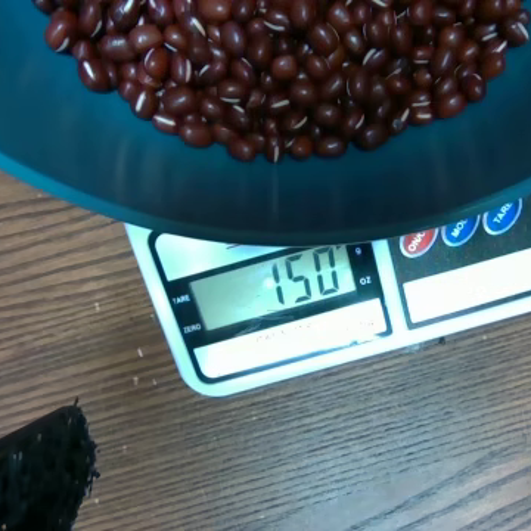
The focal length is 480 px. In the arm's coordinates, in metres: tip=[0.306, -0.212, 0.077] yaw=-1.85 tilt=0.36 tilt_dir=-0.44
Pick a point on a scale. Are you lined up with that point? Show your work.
Scale: at (275, 311)
Where the gripper would land: (313, 345)
Offset right in the image ≈ -0.013 m
Offset up in the image ≈ 0.012 m
Image right, in the arm's axes = (cos(yaw), sin(yaw)) = (cos(-1.85), sin(-1.85)) = (-0.276, -0.961)
Image up, in the arm's axes = (-sin(yaw), cos(yaw)) = (0.961, -0.276)
Move = offset right * image right + offset up * image up = -0.013 * (-0.276, -0.961) + 0.012 * (0.961, -0.276) = (0.015, 0.009) m
New position = tip + move = (0.306, -0.212) + (0.015, 0.009) = (0.321, -0.203) m
Distance to move = sqrt(0.015^2 + 0.009^2) = 0.017 m
Lined up (within 0.02 m)? 0.017 < 0.02, so yes
